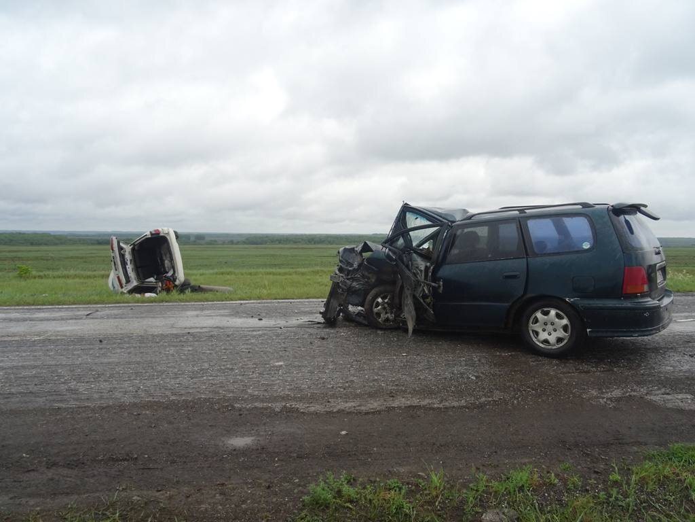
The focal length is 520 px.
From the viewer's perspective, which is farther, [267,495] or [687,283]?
[687,283]

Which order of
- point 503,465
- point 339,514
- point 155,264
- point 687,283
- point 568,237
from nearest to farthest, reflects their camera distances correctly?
point 339,514, point 503,465, point 568,237, point 687,283, point 155,264

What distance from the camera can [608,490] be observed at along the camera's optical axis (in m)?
2.91

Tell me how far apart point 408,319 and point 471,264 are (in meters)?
1.05

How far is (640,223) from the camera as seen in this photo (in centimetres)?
601

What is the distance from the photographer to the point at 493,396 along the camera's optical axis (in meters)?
4.47

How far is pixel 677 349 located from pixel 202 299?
8.97 meters

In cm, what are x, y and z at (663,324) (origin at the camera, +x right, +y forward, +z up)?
(340, 560, -68)

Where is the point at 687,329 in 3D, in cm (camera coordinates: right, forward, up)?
(461, 707, -93)

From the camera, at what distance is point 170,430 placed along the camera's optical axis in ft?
12.5

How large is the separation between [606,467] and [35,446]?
3.74 metres

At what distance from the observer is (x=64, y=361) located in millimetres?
5809

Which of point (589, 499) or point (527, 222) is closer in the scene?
point (589, 499)

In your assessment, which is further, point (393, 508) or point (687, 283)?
point (687, 283)

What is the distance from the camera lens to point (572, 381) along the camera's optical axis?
486 centimetres

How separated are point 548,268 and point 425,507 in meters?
3.76

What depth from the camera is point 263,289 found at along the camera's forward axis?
1376 centimetres

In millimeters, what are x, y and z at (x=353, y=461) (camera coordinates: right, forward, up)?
(37, 3318, -1274)

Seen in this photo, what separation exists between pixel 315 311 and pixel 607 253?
16.8 ft

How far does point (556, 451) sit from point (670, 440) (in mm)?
856

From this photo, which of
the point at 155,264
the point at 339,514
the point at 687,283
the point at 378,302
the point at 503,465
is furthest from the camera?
the point at 155,264

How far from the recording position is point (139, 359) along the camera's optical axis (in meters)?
5.82

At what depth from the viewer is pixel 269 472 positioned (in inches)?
125
